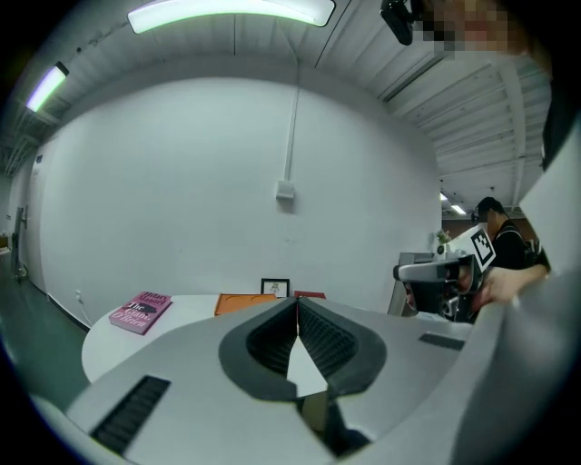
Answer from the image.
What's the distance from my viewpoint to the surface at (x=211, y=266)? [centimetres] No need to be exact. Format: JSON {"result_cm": 64}
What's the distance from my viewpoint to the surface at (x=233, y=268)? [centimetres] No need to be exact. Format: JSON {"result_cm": 67}
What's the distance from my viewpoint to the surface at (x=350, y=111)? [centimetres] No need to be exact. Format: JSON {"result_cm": 84}
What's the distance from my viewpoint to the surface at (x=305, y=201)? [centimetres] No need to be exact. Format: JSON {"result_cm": 76}
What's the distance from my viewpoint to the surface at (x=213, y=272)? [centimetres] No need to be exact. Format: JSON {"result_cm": 65}
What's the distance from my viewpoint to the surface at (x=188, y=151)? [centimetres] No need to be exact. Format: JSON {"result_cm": 59}
